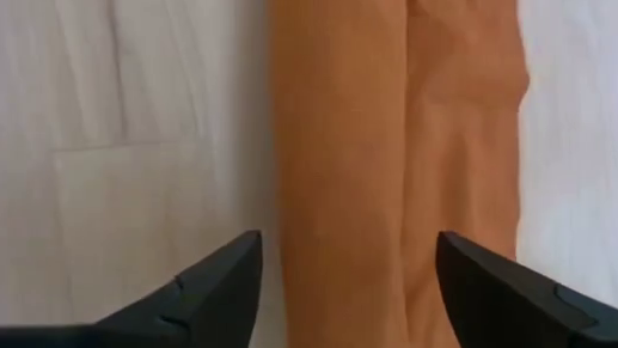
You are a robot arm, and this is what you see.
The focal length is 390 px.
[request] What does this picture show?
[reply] It shows an orange-brown cloth lying on a light, wood-like surface, with the dark fingers of a gripper over it.
[request] Find the depth of the surface at (127, 52). Give it in cm. Roughly is fine.
[reply] 12
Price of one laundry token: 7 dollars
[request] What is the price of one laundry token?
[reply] 7 dollars
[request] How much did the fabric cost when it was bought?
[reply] The photo doesn't show what the fabric cost, so I can't tell.
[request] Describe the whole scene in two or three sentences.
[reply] A piece of orange-brown fabric with a fold running along it lies on a pale surface that looks like wood. Two dark gripper fingers reach in from the bottom left and bottom right. The picture is slightly blurry.
[request] in the picture how much farther away the surface at (441, 49) is than the towel at pixel (391, 164)
Give it in cm. Roughly is fine.
[reply] 3
